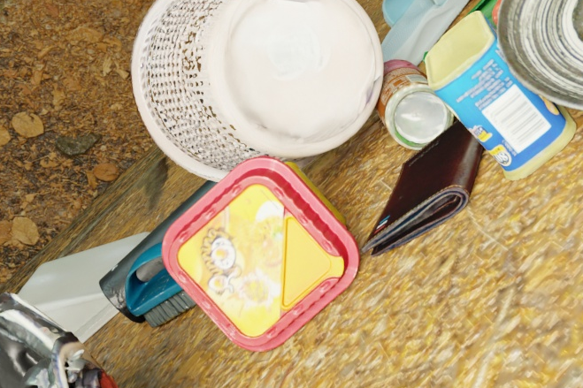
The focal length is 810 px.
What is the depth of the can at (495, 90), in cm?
54.0
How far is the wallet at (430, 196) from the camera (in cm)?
59.9
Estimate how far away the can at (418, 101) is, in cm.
72.8
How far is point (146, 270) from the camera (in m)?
0.902
